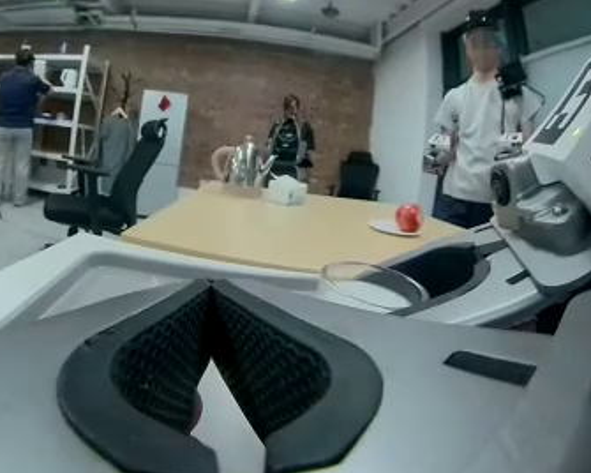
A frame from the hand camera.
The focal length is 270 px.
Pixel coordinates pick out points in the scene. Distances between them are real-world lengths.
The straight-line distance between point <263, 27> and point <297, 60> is 0.72 m.
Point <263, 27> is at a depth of 2.56 m.
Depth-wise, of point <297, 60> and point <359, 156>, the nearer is point <297, 60>.
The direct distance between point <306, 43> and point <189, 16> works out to 1.75 m.
